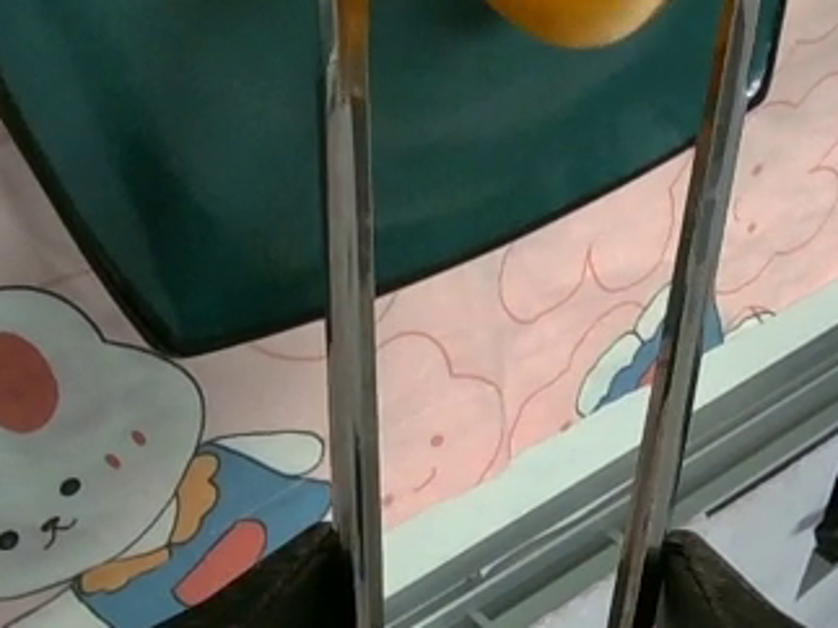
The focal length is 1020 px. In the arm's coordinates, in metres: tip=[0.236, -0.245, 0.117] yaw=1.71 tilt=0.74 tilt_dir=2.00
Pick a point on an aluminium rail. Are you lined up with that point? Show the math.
Aluminium rail: pixel (818, 400)
Spot straight below the gripper: (501, 550)
Offset right in the picture ~ 0.256 m
Offset up in the picture ~ -0.163 m, after correcting for the viewing angle (in raw pixels, the point is above the landing spot)
Picture right, in the arm's axes = (cos(yaw), sin(yaw)) = (cos(1.71), sin(1.71)) = (-0.139, 0.990)
Picture up, in the arm's axes = (-sin(yaw), cos(yaw)) = (-0.990, -0.139)
Move = offset right * picture right + offset up * picture up = 0.256 * (-0.139, 0.990) + (-0.163) * (-0.990, -0.139) = (0.126, 0.276) m
Target = tip + move = (0.236, -0.245) + (0.126, 0.276) = (0.362, 0.031) m
Distance to move = sqrt(0.126**2 + 0.276**2) = 0.303 m
Lined up (within 0.02 m)? 0.303 >= 0.02, so no
